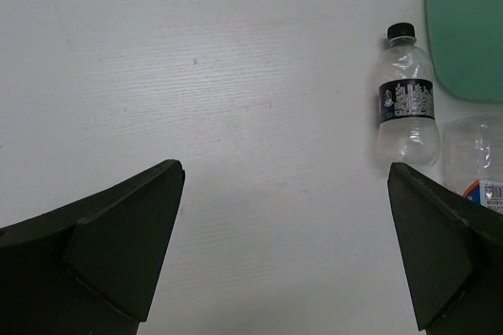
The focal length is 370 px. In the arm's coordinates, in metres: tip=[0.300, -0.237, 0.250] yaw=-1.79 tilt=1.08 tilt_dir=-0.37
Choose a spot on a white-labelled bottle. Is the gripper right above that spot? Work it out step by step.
White-labelled bottle: at (489, 172)
Spot straight below the gripper: (229, 184)
Offset right in the image: about 0.300 m
Offset up in the image: about 0.017 m
Image right, in the arm's axes = (cos(yaw), sin(yaw)) = (cos(-1.79), sin(-1.79)) = (-0.217, -0.976)
Image up, in the arm's axes = (-sin(yaw), cos(yaw)) = (0.976, -0.217)
Move = offset right * image right + offset up * image up = 0.300 * (-0.217, -0.976) + 0.017 * (0.976, -0.217) = (-0.049, -0.296) m
Goal = tip + move = (0.300, -0.237) + (-0.049, -0.296) = (0.251, -0.533) m
Length of the move = sqrt((-0.049)^2 + (-0.296)^2) = 0.300 m
Lined up (within 0.02 m)? 0.300 >= 0.02, so no
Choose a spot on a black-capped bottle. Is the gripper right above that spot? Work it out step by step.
Black-capped bottle: at (407, 105)
Spot straight below the gripper: (229, 184)
Offset right in the image: about 0.167 m
Offset up in the image: about 0.078 m
Image right, in the arm's axes = (cos(yaw), sin(yaw)) = (cos(-1.79), sin(-1.79)) = (-0.217, -0.976)
Image up, in the arm's axes = (-sin(yaw), cos(yaw)) = (0.976, -0.217)
Move = offset right * image right + offset up * image up = 0.167 * (-0.217, -0.976) + 0.078 * (0.976, -0.217) = (0.040, -0.180) m
Goal = tip + move = (0.300, -0.237) + (0.040, -0.180) = (0.340, -0.417) m
Length of the move = sqrt(0.040^2 + (-0.180)^2) = 0.184 m
Lined up (within 0.02 m)? 0.184 >= 0.02, so no
